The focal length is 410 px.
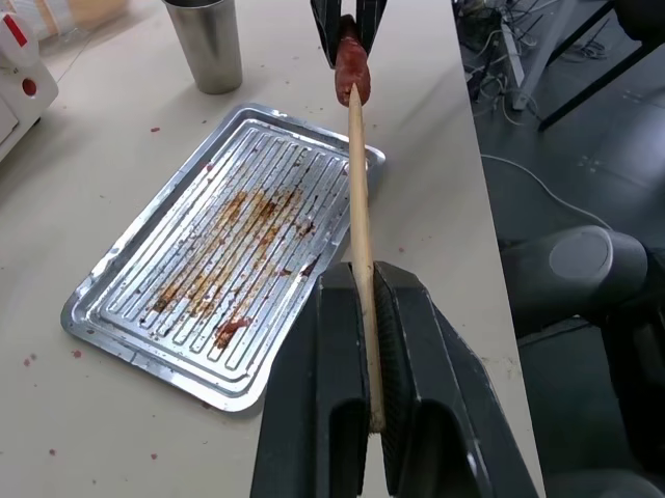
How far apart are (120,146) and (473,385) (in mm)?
356

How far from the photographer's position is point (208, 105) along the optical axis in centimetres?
36.8

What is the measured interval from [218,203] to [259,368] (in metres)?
0.129

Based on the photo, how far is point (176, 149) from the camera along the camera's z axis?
1.100ft

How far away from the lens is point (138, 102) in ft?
1.223

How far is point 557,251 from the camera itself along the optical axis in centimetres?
40.8

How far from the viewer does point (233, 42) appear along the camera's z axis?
0.351 meters

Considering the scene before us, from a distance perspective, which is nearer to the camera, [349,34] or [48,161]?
[349,34]

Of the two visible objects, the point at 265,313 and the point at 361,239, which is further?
the point at 265,313

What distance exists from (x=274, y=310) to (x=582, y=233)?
13.04 inches

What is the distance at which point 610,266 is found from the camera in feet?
1.248

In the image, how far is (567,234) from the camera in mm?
414

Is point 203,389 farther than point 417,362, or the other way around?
point 203,389

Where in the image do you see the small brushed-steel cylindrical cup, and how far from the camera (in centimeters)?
(207, 44), 33.9 centimeters

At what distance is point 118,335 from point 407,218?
194 mm

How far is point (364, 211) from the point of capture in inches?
4.28

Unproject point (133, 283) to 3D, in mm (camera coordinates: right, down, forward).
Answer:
(-124, 22, 257)

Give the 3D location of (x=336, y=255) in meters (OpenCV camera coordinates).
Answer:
(0.003, 0.004, 0.263)
